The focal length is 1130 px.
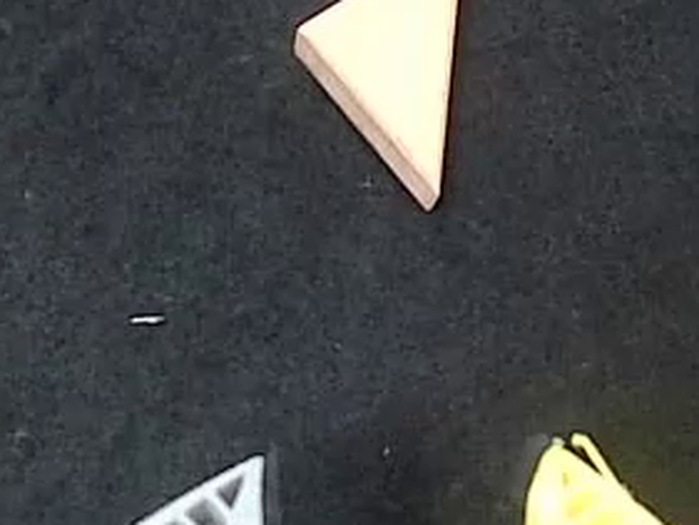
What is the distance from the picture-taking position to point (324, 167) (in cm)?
18.1

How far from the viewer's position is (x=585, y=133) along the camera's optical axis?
0.621ft

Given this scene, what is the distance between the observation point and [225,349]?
16.9cm

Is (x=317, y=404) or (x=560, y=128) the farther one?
(x=560, y=128)

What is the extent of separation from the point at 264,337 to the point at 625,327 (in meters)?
0.057

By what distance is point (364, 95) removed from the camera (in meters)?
0.181

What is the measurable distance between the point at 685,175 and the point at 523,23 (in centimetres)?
3.7

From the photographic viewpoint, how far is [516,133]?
0.615ft

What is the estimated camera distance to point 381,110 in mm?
181

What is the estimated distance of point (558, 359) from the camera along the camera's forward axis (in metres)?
0.175

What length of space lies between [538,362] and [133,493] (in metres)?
0.064

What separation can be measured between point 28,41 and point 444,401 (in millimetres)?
87

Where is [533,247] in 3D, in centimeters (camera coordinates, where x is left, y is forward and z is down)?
(-2.9, 18.1, -0.2)

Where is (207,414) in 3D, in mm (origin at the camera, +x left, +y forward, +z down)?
(21, 165, 22)

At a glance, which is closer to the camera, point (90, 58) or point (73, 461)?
point (73, 461)

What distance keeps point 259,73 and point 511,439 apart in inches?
2.78

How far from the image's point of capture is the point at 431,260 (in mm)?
178

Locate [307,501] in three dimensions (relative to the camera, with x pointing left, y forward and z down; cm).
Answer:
(0.6, 16.3, 3.5)

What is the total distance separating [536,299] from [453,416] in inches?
0.92

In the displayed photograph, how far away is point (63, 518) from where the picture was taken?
0.515 ft
